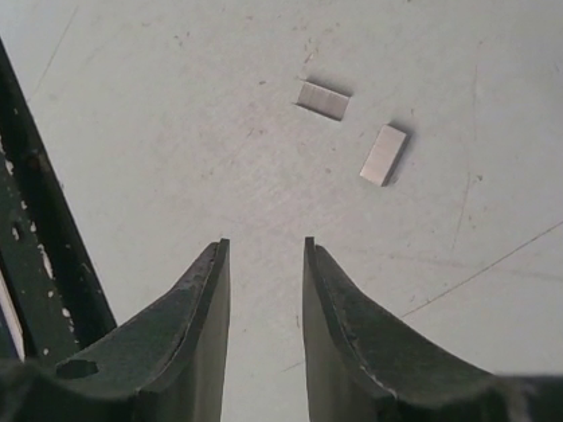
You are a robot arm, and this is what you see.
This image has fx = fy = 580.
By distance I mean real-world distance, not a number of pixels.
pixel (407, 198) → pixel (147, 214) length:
16 cm
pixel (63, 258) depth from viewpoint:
38 cm
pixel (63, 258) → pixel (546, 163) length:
30 cm
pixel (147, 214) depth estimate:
34 cm
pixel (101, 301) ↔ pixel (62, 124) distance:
12 cm
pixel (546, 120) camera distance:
23 cm
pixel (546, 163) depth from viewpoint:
24 cm
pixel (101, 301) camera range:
37 cm
